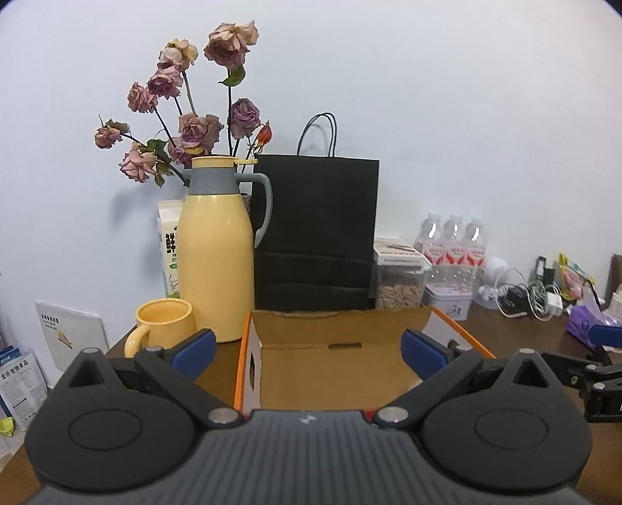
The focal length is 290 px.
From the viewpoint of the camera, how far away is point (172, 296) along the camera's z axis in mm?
533

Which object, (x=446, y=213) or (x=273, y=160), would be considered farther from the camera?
(x=446, y=213)

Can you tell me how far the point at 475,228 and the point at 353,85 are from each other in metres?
0.455

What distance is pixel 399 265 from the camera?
1.749 ft

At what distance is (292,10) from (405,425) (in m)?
0.815

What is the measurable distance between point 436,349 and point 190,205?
0.417 m

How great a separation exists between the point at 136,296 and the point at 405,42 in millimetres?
1011

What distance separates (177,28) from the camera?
1.756ft

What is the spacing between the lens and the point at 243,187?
634 mm

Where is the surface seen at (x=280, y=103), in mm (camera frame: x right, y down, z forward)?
(-66, -361, 602)

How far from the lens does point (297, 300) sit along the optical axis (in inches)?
23.65

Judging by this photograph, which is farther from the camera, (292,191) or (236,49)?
(292,191)

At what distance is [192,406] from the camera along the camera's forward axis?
6.1 cm

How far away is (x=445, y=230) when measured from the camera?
2.141 feet

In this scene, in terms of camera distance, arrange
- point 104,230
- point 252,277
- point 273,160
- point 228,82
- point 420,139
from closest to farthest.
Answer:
1. point 228,82
2. point 252,277
3. point 273,160
4. point 420,139
5. point 104,230

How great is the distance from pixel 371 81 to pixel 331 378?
63.1 centimetres

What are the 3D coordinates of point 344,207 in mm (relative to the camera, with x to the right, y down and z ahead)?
(69, -100, 553)

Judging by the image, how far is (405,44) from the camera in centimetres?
54.4

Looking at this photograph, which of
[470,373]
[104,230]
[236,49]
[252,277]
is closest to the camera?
[470,373]

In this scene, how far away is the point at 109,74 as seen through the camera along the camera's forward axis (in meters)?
0.568

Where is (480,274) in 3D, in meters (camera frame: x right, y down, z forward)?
(0.443, 0.040, 0.656)

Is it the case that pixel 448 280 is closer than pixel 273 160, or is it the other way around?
pixel 273 160

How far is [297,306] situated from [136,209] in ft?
1.656
